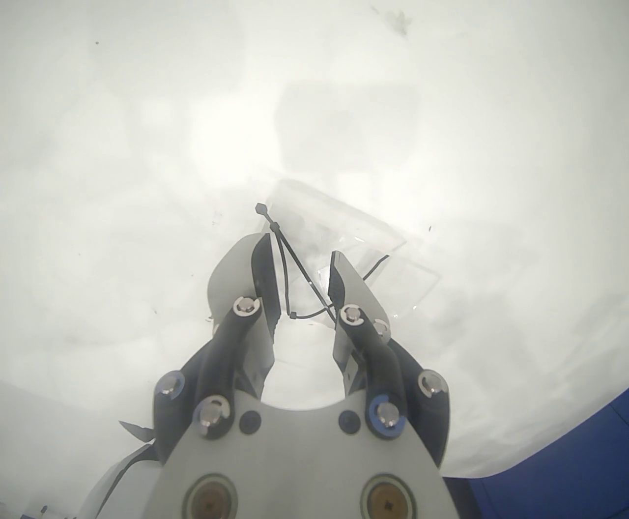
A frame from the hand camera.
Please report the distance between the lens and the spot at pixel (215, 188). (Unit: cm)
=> Roughly 13.8 centimetres.
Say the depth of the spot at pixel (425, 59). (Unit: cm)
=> It's roughly 10.7 centimetres from the lens.
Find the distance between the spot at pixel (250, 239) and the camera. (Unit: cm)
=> I'd say 12.2 centimetres.
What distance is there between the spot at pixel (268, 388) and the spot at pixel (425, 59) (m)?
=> roughly 0.272 metres
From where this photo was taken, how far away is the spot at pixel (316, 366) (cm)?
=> Estimated at 21.4 centimetres.
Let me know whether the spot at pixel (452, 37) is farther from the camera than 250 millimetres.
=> no
